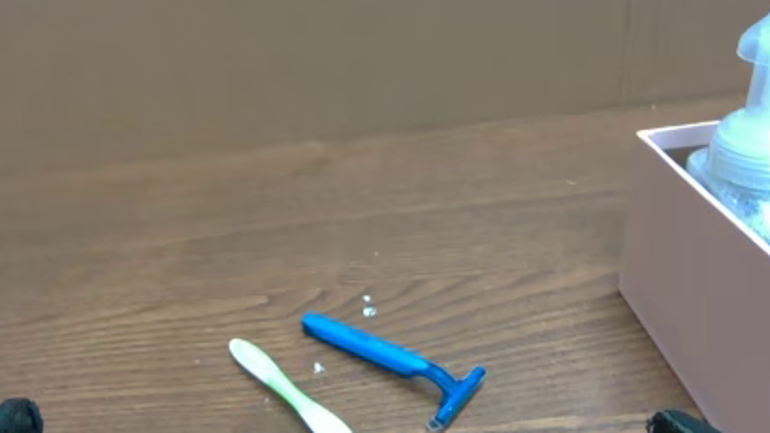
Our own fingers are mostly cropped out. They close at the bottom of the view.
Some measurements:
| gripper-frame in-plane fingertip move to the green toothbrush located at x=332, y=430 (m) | 0.01 to the left, 0.15 down |
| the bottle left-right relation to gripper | right |
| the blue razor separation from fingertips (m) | 0.26 |
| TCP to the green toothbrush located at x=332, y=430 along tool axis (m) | 0.15 |
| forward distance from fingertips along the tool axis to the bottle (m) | 0.15 |
